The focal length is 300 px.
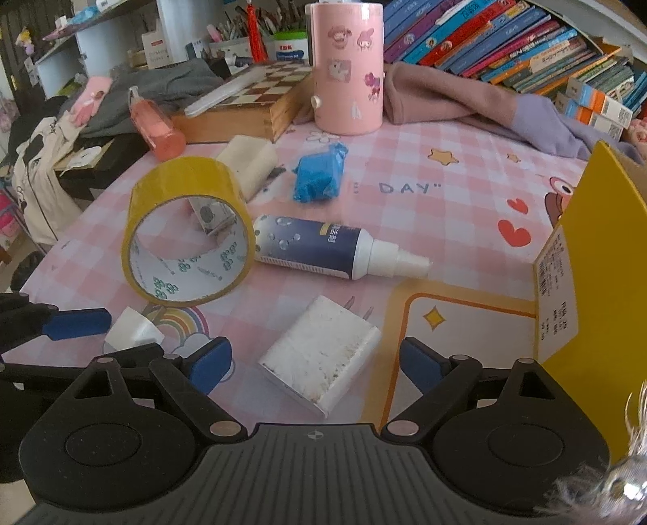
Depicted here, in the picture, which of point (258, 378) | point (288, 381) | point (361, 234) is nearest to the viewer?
point (288, 381)

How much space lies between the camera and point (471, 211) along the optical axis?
23.3 centimetres

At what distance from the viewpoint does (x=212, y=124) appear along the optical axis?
317 mm

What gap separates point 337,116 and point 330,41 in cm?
9.0

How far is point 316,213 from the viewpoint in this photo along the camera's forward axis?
21.5 centimetres

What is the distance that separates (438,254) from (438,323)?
5.7 cm

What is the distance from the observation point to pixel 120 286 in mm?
206

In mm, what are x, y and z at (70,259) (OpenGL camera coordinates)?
(-245, 9, -232)

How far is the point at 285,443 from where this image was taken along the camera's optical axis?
5.2 centimetres

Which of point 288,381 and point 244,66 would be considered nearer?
point 288,381

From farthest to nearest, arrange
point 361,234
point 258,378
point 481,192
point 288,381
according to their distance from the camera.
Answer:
1. point 481,192
2. point 361,234
3. point 258,378
4. point 288,381

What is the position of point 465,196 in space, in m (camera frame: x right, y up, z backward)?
(0.139, 0.066, -0.246)

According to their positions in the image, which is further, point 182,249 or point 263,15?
point 263,15

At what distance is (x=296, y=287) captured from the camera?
0.641ft

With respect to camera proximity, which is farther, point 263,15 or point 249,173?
point 263,15

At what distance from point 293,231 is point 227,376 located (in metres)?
0.10

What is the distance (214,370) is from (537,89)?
24.18 inches

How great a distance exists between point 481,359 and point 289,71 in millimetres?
456

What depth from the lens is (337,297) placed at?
0.617 feet

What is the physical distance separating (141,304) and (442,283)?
211 millimetres

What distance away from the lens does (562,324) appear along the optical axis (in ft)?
0.41

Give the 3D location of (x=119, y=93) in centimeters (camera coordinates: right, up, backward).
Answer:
(-38.4, 34.8, -43.2)

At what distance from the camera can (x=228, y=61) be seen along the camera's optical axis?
536 millimetres
